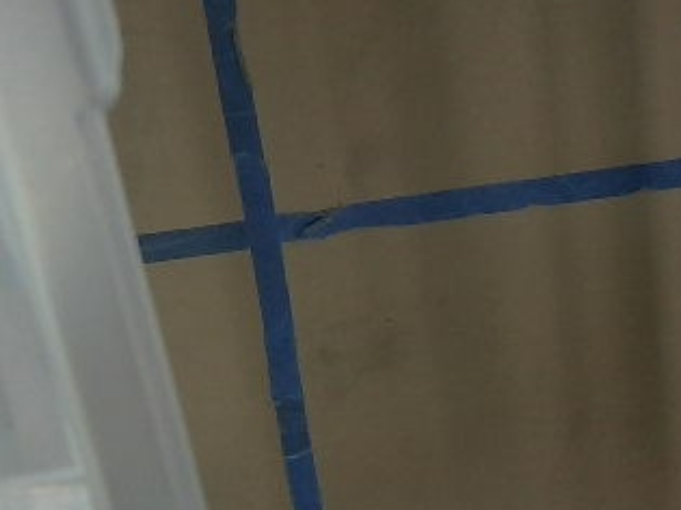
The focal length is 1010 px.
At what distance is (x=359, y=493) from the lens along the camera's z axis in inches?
14.32

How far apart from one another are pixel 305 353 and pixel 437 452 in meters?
0.06

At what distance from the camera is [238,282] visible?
32.9cm

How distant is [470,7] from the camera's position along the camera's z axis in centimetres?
29.6

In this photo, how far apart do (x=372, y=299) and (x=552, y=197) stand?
67 mm

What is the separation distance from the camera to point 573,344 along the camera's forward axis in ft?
1.13

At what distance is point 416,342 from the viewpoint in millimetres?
341

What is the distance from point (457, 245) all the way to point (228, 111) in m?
0.09

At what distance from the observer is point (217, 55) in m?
0.30

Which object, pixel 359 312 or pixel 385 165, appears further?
pixel 359 312

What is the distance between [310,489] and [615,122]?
165mm

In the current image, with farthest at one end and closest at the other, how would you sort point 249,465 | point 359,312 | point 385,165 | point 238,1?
point 249,465 > point 359,312 > point 385,165 > point 238,1

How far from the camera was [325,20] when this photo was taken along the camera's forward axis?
296 millimetres

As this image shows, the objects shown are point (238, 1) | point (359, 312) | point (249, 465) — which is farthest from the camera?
point (249, 465)

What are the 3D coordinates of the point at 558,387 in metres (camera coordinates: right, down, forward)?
(0.075, 0.046, 0.350)

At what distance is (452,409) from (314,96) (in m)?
0.12

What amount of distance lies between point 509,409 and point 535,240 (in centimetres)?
6.3

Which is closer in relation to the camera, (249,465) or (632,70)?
(632,70)

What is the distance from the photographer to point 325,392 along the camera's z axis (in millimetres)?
346

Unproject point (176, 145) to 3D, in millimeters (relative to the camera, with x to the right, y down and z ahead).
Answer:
(-51, -34, 310)

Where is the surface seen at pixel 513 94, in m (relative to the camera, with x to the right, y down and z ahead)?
(0.053, -0.050, 0.307)

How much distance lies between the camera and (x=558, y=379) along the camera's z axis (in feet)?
1.14
